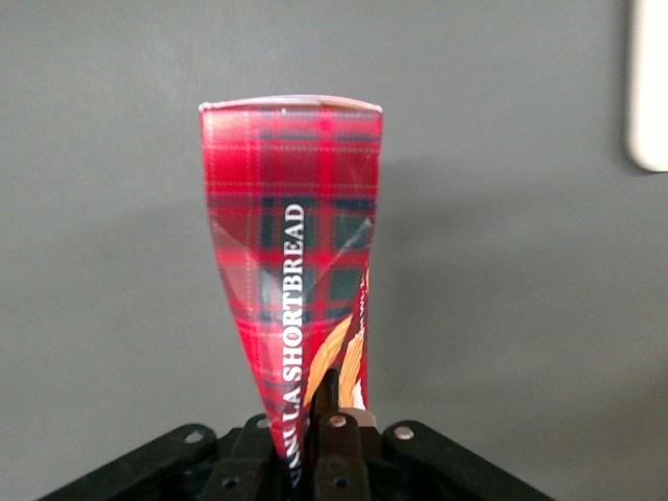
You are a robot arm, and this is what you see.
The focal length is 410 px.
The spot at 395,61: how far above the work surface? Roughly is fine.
Around 0 cm.

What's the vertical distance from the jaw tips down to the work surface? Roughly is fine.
Around 20 cm.

